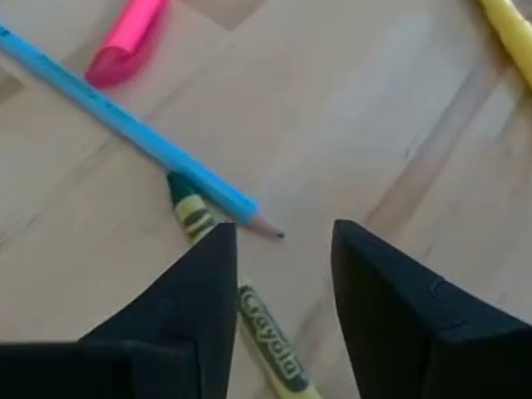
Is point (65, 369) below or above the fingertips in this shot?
Below
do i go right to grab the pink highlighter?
Nope
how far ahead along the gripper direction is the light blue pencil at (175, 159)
0.050 meters
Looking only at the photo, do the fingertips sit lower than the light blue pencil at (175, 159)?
Yep
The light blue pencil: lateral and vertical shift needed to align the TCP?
Left 0.031 meters, up 0.002 meters
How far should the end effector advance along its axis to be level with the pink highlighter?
0.081 meters
